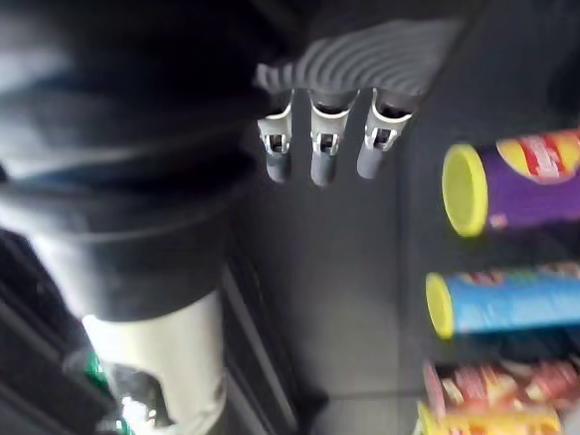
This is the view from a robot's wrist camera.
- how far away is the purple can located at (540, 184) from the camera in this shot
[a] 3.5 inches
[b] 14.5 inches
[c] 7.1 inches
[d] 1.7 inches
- c
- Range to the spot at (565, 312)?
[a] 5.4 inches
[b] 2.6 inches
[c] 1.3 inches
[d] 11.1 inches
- d
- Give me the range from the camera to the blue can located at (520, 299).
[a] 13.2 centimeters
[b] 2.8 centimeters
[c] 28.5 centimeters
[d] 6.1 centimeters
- c
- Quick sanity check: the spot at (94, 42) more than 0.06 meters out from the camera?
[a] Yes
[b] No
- b
